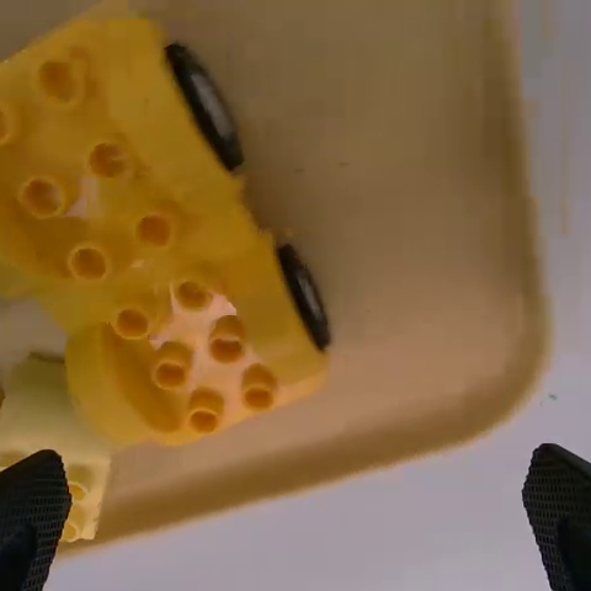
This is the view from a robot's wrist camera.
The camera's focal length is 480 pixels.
Along the gripper's pointing direction, the pale yellow block at (x=51, y=424) lies ahead of the fingertips by 35 mm.
In this image, the pale yellow block at (x=51, y=424) sits on the gripper's left.
